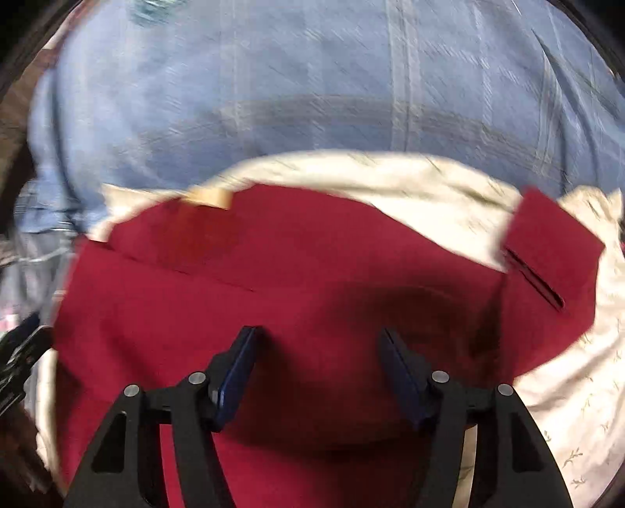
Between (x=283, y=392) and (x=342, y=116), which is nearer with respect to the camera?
(x=283, y=392)

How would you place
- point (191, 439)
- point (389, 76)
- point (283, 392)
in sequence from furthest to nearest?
point (389, 76), point (283, 392), point (191, 439)

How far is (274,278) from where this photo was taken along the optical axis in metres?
0.16

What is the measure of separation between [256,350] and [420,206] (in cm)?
17.4

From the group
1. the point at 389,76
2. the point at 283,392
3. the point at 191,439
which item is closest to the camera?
the point at 191,439

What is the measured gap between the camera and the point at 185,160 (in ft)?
0.71

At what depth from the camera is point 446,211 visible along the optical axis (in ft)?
0.62

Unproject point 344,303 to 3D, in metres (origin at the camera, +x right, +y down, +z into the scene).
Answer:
(0.016, 0.021, 0.138)

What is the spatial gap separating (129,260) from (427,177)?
11.40 inches

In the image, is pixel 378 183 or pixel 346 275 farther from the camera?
pixel 378 183

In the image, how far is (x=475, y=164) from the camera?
0.578 ft

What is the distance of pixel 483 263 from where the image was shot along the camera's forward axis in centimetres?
15.1

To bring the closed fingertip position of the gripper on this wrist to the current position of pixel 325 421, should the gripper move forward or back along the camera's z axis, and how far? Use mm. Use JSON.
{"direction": "back", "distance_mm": 26}

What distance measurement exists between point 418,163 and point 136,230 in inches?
11.44

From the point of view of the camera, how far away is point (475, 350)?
116 mm

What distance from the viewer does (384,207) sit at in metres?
0.20

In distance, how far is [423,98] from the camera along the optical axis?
0.499ft

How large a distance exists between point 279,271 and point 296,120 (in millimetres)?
134

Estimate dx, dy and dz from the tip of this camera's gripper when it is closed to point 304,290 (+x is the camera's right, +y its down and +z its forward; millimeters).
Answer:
(-9, -22, 19)

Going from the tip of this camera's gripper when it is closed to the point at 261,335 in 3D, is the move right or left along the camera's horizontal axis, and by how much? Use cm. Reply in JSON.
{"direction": "left", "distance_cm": 3.3}

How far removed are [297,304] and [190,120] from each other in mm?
213

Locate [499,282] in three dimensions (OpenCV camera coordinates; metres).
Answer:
(0.127, 0.011, 0.132)

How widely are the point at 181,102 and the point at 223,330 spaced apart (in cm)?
22.7

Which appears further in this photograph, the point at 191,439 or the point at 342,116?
the point at 342,116

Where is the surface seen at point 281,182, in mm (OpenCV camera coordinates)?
(-32, -77, 207)

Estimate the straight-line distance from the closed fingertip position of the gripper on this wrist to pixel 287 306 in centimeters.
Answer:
2.7
